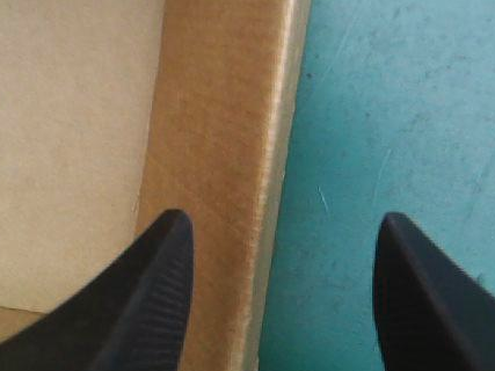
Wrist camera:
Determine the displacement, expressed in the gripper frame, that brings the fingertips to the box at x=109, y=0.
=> Left: 7.7 cm, up: 2.4 cm, forward: 15.5 cm
